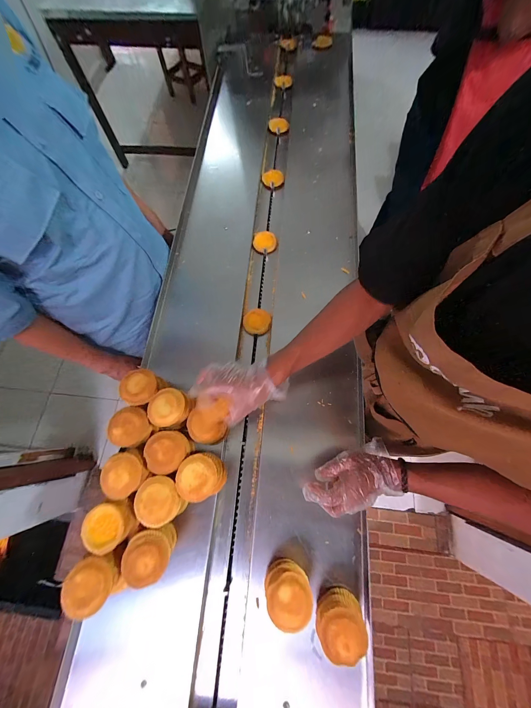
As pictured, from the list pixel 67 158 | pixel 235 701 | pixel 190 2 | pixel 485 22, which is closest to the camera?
pixel 67 158

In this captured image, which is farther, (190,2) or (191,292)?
(190,2)

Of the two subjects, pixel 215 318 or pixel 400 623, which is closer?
pixel 215 318

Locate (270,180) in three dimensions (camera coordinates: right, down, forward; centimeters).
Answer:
(1.6, -55.0, 76.4)

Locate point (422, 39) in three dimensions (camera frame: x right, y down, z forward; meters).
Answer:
(1.065, -2.138, 1.635)

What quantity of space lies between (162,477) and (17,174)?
49.2 cm

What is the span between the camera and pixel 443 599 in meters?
1.18

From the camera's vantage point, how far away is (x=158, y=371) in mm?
838

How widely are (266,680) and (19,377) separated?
1.70 metres

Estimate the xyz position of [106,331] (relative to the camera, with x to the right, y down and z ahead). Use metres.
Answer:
(-0.386, -0.056, 0.586)

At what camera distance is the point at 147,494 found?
0.41 m

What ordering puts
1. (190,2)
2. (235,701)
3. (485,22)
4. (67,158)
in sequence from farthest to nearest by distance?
1. (190,2)
2. (485,22)
3. (235,701)
4. (67,158)

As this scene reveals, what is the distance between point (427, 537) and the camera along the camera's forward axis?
43.56 inches

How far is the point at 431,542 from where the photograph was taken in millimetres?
1099

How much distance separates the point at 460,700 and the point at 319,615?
1671 millimetres

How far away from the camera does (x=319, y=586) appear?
0.44m

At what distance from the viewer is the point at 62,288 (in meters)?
0.45

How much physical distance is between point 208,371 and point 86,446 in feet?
4.05

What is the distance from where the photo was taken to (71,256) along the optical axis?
43.1 cm

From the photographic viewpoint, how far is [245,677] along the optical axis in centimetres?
45.8

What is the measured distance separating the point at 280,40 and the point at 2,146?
1.27 meters

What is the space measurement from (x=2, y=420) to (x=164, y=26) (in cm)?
209.8

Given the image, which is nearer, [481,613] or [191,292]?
[191,292]
